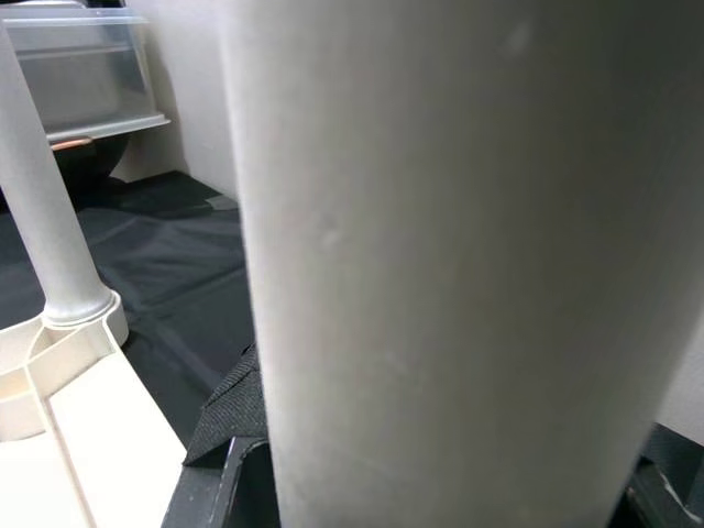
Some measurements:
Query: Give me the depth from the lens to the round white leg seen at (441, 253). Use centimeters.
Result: 4.3cm.
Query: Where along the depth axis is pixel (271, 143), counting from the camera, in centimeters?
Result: 4.5cm.
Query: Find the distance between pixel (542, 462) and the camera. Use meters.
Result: 0.053m.
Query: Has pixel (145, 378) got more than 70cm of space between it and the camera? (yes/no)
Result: No.
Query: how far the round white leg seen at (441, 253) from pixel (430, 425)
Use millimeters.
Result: 21mm.
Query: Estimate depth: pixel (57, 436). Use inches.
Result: 10.4in.
